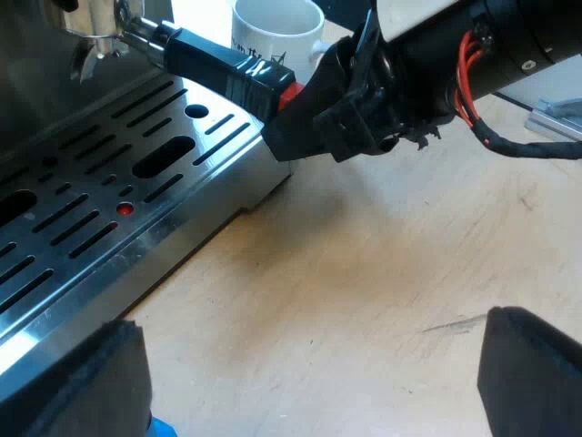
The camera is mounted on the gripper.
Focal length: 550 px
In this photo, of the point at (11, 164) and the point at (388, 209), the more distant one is the point at (388, 209).
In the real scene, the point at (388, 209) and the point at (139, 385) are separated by 38.3 centimeters, point to point.
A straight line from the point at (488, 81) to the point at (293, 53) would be 26.3 centimeters long.
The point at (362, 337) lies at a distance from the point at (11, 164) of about 26.6 centimeters.
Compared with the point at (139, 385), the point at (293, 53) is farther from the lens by 36.0 centimeters.
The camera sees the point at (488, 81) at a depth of 24.3 centimeters.
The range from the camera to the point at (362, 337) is 38.7 centimeters.
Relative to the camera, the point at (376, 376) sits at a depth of 36.9 centimeters.
